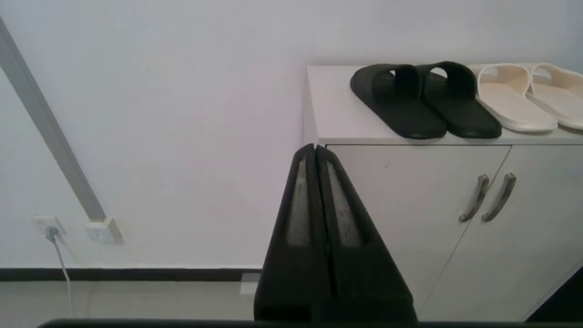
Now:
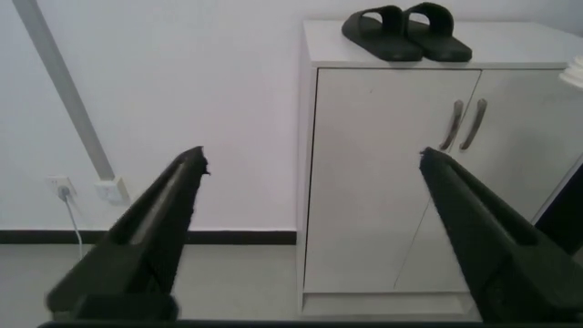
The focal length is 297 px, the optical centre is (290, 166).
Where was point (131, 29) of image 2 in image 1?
[117, 73]
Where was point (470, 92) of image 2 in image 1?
[497, 167]
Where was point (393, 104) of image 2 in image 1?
[411, 179]
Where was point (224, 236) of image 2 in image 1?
[223, 272]
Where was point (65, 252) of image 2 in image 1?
[55, 290]
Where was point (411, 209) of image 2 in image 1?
[424, 272]
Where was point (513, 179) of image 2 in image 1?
[537, 243]
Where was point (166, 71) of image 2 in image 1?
[156, 114]
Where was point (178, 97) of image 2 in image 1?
[171, 140]
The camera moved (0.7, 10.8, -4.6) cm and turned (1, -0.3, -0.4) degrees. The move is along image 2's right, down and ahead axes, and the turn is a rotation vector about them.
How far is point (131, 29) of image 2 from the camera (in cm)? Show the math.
In image 1: (117, 73)
Lens distortion: small
Without the rotation = (117, 73) rotated by (-1, 0.3, 0.4) degrees = (121, 78)
Parallax in y = 78 − 29 = 49 px
Pixels from centre = 78 − 166 = -88 px
Depth = (focal length × move down − pixels from centre × move ahead) ÷ parallax = (297 × 10.8 − (-88) × (-4.6)) ÷ 49 = (3207.6 − 404.8) ÷ 49 = 2802.8 ÷ 49 = 57.2 cm
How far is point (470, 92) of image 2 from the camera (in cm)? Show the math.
In image 1: (497, 167)
Lens distortion: small
Without the rotation = (497, 167) rotated by (-1, 0.3, 0.4) degrees = (499, 174)
Parallax in y = 174 − 92 = 82 px
Pixels from centre = 174 − 166 = 8 px
Depth = (focal length × move down − pixels from centre × move ahead) ÷ parallax = (297 × 10.8 − 8 × (-4.6)) ÷ 82 = (3207.6 − (-36.8)) ÷ 82 = 3244.4 ÷ 82 = 39.6 cm
